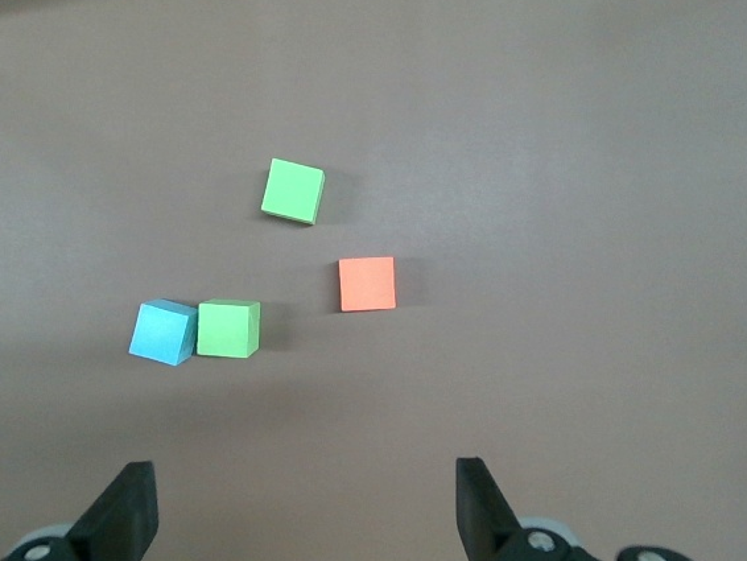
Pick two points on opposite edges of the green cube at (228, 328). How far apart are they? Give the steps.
Real size: about 6.6 cm
Edge pixels: (228, 300), (228, 357)
Size in the image = 357 - 300 = 57 px
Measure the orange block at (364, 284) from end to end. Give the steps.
Real size: about 6.0 cm
Edge pixels: (341, 285), (394, 283)
Size in the image = sqrt((394 - 341)^2 + (285 - 283)^2) = 53 px
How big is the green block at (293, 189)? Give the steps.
Real size: about 6.1 cm
Edge pixels: (287, 218), (299, 165)
Size in the image = sqrt((299 - 287)^2 + (218 - 165)^2) = 54 px
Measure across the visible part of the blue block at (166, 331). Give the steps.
Real size: about 6.8 cm
Edge pixels: (137, 324), (194, 339)
Size in the image = sqrt((194 - 137)^2 + (339 - 324)^2) = 59 px
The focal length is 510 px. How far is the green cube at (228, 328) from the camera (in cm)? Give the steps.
Distance from the camera = focal length * real size / size in the image = 510 * 6.6 / 57 = 59.1 cm
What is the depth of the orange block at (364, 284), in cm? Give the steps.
Distance from the camera = focal length * real size / size in the image = 510 * 6.0 / 53 = 57.7 cm
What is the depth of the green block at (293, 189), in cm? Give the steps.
Distance from the camera = focal length * real size / size in the image = 510 * 6.1 / 54 = 57.6 cm
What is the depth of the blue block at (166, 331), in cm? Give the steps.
Distance from the camera = focal length * real size / size in the image = 510 * 6.8 / 59 = 58.8 cm
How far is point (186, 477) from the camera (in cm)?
66.2
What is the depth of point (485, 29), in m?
0.620
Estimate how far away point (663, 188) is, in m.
0.624
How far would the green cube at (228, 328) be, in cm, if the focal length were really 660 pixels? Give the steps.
Distance from the camera = focal length * real size / size in the image = 660 * 6.6 / 57 = 76.4 cm
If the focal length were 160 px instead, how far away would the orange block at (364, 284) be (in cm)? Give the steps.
Distance from the camera = focal length * real size / size in the image = 160 * 6.0 / 53 = 18.1 cm
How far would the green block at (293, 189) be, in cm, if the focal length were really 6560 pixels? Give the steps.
Distance from the camera = focal length * real size / size in the image = 6560 * 6.1 / 54 = 741.0 cm
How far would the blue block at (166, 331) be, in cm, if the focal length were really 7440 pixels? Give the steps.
Distance from the camera = focal length * real size / size in the image = 7440 * 6.8 / 59 = 857.5 cm
